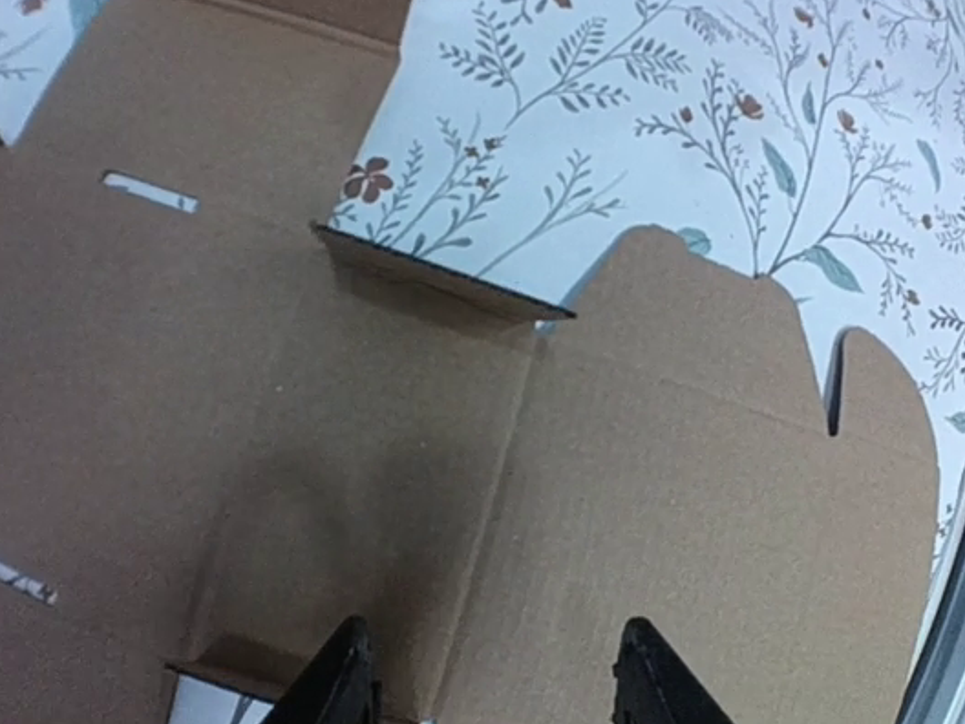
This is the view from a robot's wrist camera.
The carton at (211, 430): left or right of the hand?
To reach the carton at (211, 430), the hand has to go left.
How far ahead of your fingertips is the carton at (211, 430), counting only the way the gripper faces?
The approach depth from the fingertips to the carton at (211, 430) is about 5.1cm.
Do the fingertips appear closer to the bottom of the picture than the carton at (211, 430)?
Yes.
